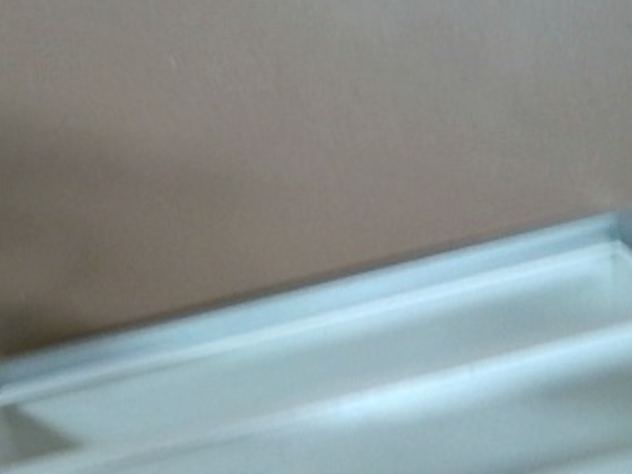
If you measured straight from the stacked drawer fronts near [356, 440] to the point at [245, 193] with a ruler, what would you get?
11.2 cm
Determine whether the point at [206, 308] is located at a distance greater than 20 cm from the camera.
yes
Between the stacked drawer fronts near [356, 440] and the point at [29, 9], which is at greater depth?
the point at [29, 9]
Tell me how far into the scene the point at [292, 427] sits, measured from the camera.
23.4 cm
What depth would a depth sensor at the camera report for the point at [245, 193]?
30.8 cm
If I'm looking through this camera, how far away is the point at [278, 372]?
29.7 cm
